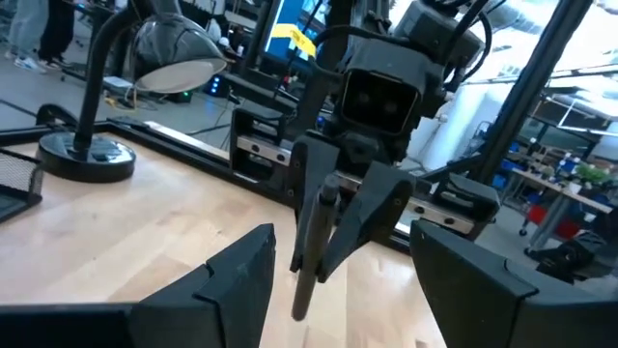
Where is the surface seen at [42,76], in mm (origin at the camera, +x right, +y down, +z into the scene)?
(-3083, -1147, 3539)

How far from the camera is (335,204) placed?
0.380 ft

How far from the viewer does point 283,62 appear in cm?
124.5

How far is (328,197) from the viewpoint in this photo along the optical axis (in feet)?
0.366

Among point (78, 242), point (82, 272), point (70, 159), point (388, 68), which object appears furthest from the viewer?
point (70, 159)

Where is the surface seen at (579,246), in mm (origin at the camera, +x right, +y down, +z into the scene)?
(495, 128, 570)

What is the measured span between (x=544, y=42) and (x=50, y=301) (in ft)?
2.406

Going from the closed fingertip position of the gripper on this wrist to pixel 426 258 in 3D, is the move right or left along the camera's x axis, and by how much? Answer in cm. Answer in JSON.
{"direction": "right", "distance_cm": 2.4}

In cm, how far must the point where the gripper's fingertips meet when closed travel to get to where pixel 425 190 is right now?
11.8

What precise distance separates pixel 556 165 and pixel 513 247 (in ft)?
4.758

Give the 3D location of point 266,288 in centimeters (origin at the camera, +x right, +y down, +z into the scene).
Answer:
(-1.3, 3.3, 9.4)

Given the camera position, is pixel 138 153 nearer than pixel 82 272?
No

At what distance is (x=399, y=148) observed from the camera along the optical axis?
21.3 cm

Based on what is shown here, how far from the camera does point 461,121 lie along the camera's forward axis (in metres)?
4.668

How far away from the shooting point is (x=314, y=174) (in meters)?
0.187

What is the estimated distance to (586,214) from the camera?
344.5 centimetres

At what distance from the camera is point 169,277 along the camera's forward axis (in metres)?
0.333

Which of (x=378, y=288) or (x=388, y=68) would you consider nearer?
(x=388, y=68)

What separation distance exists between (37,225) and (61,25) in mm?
4825

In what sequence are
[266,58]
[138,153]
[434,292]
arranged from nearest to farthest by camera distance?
[434,292], [138,153], [266,58]

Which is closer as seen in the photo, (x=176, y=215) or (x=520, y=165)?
(x=176, y=215)

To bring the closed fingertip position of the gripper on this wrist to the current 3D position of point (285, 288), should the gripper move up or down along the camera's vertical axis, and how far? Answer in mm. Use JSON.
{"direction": "down", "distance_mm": 119}

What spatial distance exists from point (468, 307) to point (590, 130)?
19.160ft

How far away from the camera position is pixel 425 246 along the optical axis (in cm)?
9.3

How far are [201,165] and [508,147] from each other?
58.4 centimetres

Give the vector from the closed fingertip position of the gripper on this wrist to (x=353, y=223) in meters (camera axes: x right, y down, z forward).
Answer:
(0.013, 0.006, 0.059)

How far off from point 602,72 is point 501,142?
14.264ft
